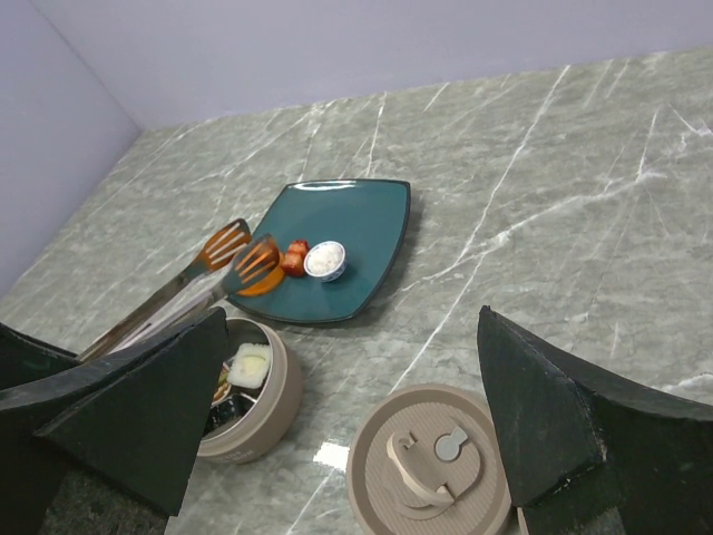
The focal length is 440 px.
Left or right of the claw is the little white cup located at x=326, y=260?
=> Left, no doubt.
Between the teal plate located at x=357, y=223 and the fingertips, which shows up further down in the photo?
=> In the photo, the fingertips appear further down.
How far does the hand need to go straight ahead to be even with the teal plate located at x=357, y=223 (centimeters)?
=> About 25.2 cm, forward only.
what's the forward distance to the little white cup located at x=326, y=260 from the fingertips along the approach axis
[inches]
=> About 7.5 in, forward only.
